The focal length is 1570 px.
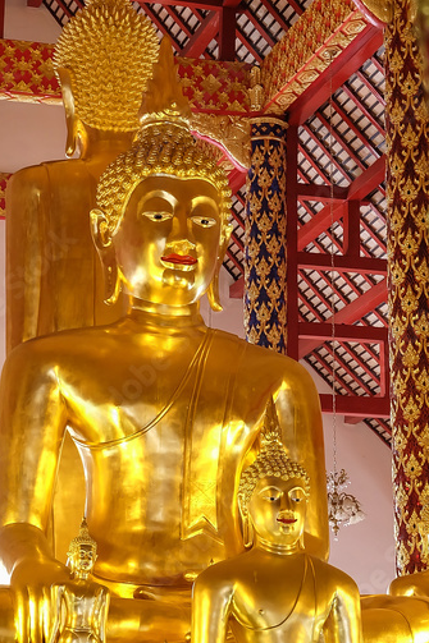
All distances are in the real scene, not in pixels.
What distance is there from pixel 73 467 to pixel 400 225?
2.12 m

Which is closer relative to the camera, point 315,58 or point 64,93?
point 64,93

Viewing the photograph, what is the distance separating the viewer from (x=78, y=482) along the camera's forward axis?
6.09 m

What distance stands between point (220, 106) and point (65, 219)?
3662mm

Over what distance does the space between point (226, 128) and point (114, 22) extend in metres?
3.68

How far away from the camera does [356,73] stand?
11.6 meters

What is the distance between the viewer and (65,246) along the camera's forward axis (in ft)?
22.1

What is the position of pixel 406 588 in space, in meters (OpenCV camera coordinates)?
(0.69, 0.97, 5.61)

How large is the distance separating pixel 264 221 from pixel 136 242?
170 inches

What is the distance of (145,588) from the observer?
530cm

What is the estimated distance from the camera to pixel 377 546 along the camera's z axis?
1605 cm

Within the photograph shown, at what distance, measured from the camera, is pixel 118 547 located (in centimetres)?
550

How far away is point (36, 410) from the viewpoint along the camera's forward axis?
5.55m

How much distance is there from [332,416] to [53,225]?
30.2ft

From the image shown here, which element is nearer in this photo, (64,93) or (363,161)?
(64,93)

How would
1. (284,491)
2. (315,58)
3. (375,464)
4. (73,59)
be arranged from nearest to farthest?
(284,491)
(73,59)
(315,58)
(375,464)

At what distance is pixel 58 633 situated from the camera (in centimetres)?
442

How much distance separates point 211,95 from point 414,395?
3.58m

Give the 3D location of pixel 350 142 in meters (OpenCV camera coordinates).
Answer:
(1.08, -1.42, 12.44)

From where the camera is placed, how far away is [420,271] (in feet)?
23.7

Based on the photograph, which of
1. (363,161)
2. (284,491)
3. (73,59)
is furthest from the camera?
(363,161)

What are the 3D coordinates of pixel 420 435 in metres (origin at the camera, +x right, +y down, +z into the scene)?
(0.94, 0.52, 7.10)
